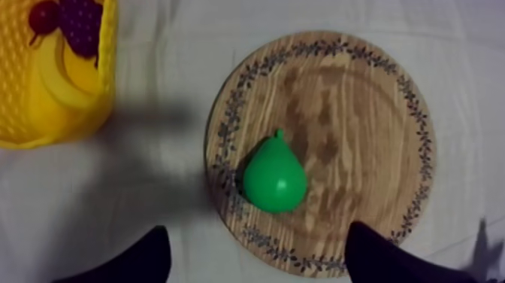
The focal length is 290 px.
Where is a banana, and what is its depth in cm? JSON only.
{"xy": [61, 83], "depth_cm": 31.6}
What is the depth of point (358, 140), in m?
0.383
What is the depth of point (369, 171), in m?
0.381
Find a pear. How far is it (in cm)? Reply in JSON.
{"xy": [276, 178], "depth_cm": 32.0}
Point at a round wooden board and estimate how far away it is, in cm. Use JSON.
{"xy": [354, 113], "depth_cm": 38.6}
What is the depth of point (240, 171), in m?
0.363
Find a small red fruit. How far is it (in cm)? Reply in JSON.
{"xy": [44, 16], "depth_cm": 29.0}
